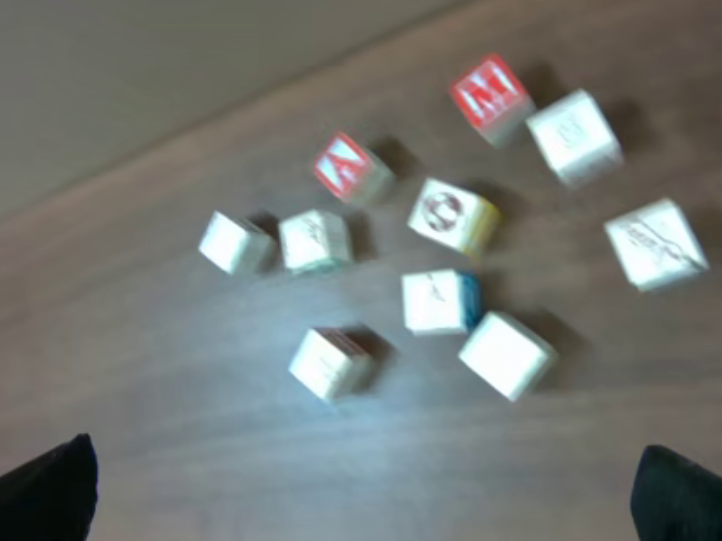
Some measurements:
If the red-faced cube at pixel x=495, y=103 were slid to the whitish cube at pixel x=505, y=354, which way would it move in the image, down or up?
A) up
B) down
B) down

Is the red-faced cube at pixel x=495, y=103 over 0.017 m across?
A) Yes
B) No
A) Yes

